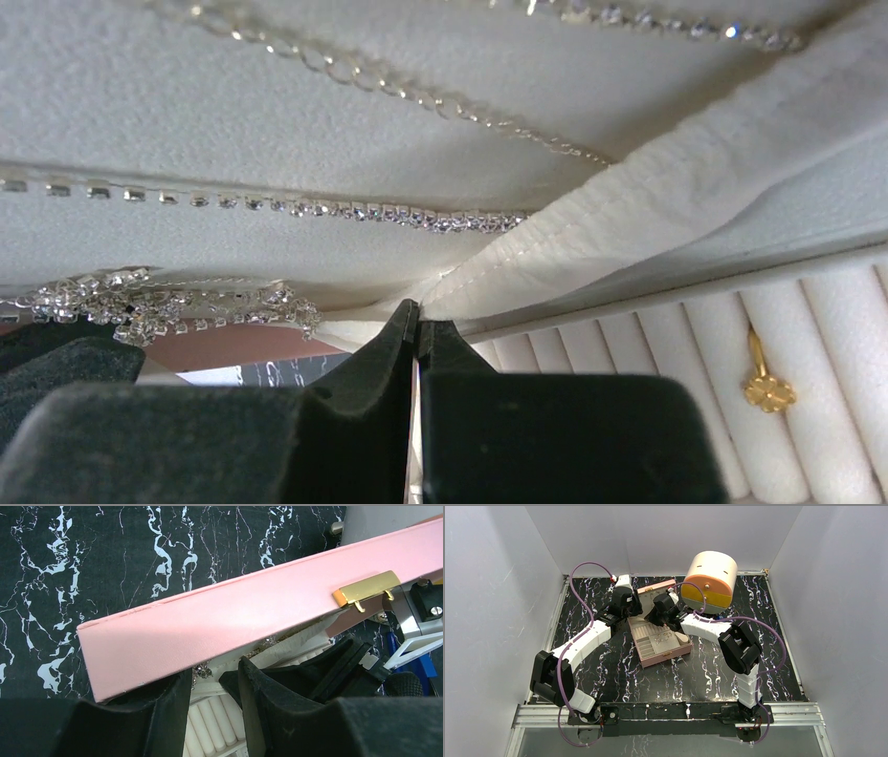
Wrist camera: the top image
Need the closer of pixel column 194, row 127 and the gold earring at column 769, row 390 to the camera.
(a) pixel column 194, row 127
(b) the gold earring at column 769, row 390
a

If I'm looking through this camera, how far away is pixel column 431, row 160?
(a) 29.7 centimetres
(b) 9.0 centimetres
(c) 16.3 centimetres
b

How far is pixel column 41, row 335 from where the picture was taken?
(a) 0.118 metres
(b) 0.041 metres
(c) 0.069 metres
a

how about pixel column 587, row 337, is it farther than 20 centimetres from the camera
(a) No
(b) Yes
a

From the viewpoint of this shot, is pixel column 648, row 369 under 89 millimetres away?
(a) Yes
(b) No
b

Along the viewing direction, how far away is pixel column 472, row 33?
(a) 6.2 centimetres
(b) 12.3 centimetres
a

